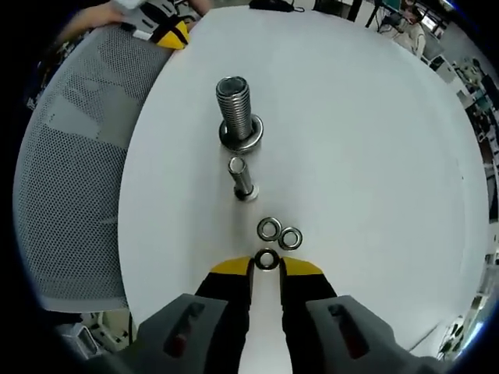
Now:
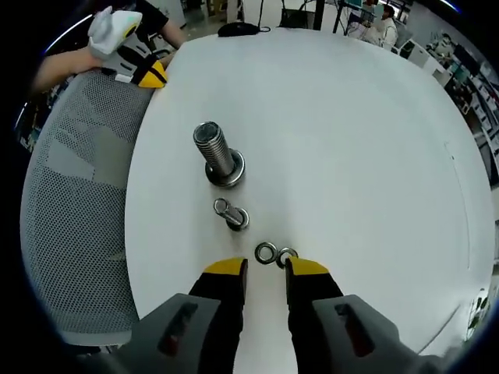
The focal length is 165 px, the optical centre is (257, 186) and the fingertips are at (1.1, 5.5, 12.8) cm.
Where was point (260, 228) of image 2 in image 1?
[267, 202]
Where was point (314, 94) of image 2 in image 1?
[340, 80]
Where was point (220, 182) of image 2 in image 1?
[233, 146]
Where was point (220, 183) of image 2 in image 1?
[233, 147]
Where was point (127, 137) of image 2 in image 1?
[136, 97]
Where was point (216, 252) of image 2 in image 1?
[218, 223]
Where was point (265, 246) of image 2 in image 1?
[270, 221]
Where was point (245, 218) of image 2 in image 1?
[255, 188]
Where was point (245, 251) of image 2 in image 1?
[248, 224]
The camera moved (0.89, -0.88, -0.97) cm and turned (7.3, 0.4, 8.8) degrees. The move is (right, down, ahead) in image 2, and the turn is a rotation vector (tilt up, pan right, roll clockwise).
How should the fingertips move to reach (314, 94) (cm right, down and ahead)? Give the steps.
In image 1: (340, 80)
Lens distortion: too large to triangulate
Estimated depth ≈ 19.6 cm
Right of the camera ≈ 8.0 cm
Down from the camera ≈ -13.0 cm
Offset = (right, down, depth) - fingertips = (8.0, -13.0, 19.6) - (1.1, 5.5, 12.8) = (6.9, -18.5, 6.8) cm
Is that point where the fingertips would close? no
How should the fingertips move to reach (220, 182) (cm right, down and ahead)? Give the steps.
In image 1: (233, 146)
Lens distortion: too large to triangulate
Estimated depth ≈ 14.0 cm
Right of the camera ≈ -3.3 cm
Down from the camera ≈ -0.3 cm
Offset = (right, down, depth) - fingertips = (-3.3, -0.3, 14.0) - (1.1, 5.5, 12.8) = (-4.4, -5.8, 1.2) cm
Is that point where the fingertips would close? no
